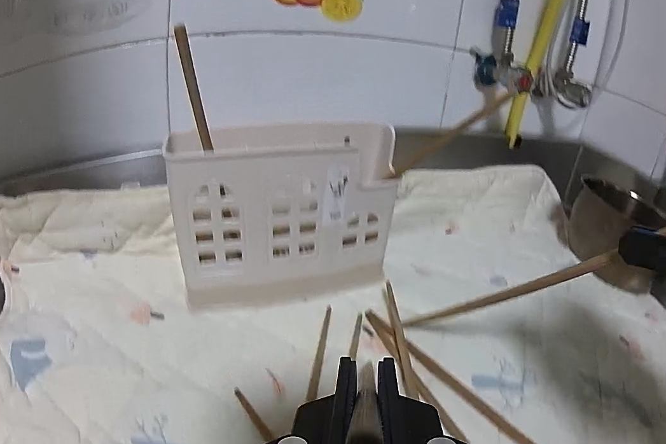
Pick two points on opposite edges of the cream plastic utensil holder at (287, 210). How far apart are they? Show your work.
Real span ~ 15.1 cm
Edge pixels: (277, 125), (292, 297)
Span in pixels = sqrt((292 - 277)**2 + (297 - 125)**2) = 173 px
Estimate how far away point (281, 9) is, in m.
0.317
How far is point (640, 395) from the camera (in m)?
0.286
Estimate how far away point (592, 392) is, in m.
0.289
